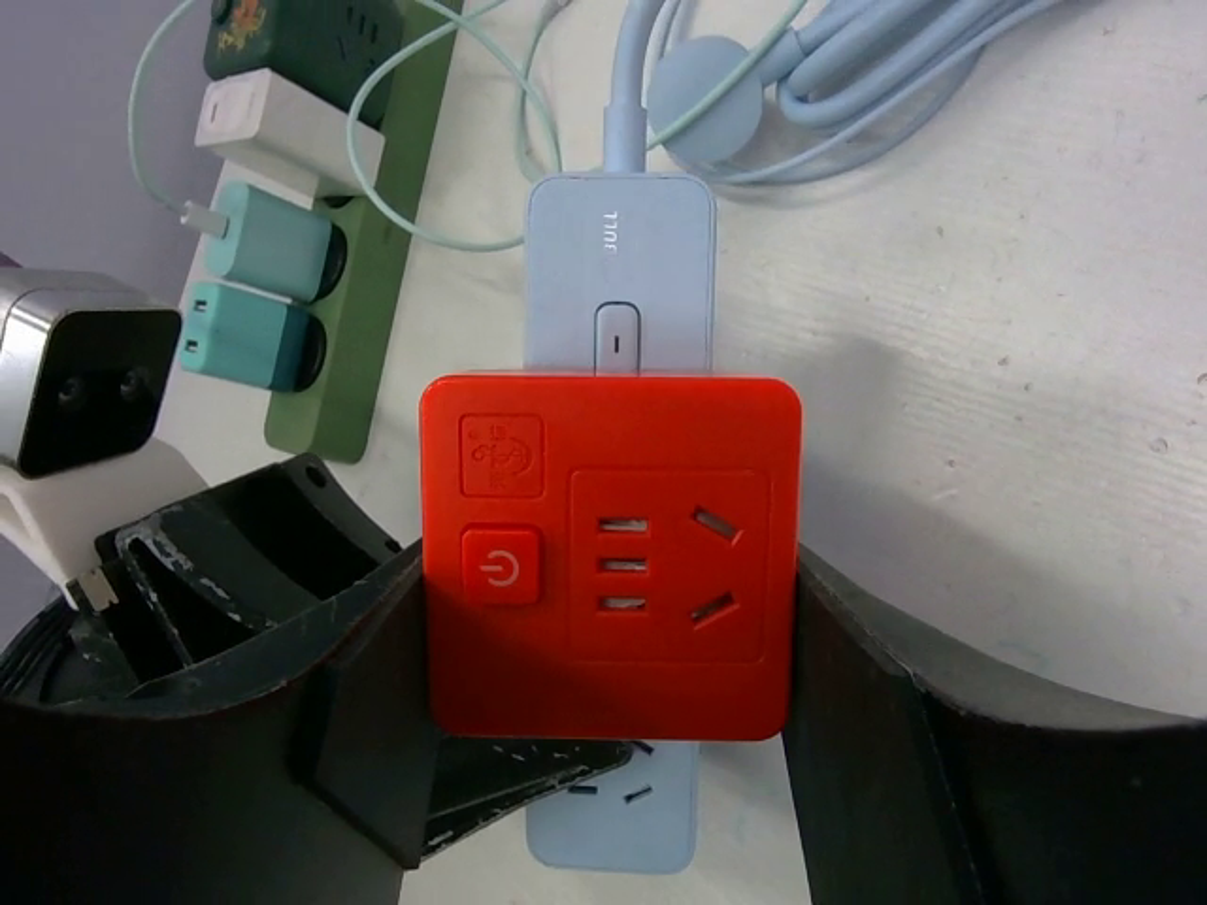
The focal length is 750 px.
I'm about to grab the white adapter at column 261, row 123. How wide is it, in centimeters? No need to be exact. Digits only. 6
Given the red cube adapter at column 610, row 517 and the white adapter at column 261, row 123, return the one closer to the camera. red cube adapter
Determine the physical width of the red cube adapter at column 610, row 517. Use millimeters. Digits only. 59
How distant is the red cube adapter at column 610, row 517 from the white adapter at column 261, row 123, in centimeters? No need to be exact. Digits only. 26
